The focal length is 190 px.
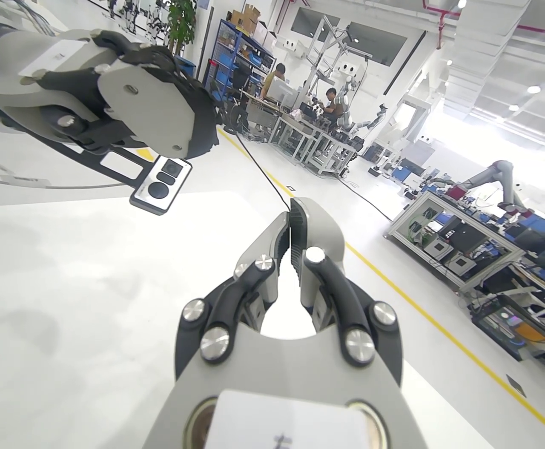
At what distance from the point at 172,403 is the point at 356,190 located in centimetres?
479.5

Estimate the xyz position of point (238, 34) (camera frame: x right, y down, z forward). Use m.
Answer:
(-1.019, -3.565, 3.857)

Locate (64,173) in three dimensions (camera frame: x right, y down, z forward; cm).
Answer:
(-145.7, -23.6, 123.1)

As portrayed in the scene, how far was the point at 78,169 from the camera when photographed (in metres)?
1.311

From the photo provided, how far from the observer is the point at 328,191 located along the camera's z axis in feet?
11.490

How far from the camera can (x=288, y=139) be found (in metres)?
4.275

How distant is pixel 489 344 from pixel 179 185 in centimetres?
309.3

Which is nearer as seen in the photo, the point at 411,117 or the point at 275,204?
the point at 275,204

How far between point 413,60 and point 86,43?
661.0 centimetres

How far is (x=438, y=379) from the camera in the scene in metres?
1.297

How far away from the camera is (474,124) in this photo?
16.368ft

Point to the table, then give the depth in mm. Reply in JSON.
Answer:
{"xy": [85, 255], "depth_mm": 327}

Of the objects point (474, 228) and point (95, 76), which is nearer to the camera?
point (95, 76)

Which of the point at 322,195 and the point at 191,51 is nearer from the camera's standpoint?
the point at 322,195

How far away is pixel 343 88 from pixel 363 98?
2.116 meters

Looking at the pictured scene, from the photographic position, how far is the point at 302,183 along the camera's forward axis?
322.4 cm

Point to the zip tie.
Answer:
(259, 168)

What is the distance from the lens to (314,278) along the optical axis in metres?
0.081

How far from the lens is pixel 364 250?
7.625 feet
